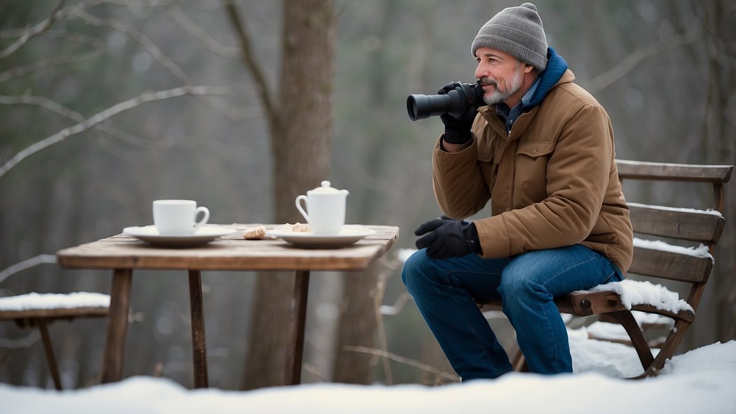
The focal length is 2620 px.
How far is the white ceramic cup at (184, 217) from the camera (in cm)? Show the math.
Endpoints: (152, 216), (209, 216)
True span ≈ 13.1 cm
Span in pixels = 209 - 152 = 57 px
Depth = focal length × true span / span in pixels = 2620 × 13.1 / 57 = 602.1 cm
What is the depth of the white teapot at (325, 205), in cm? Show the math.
Endpoints: (323, 180), (323, 235)
True span ≈ 12.7 cm
Span in pixels = 235 - 180 = 55 px
Depth = focal length × true span / span in pixels = 2620 × 12.7 / 55 = 605.0 cm
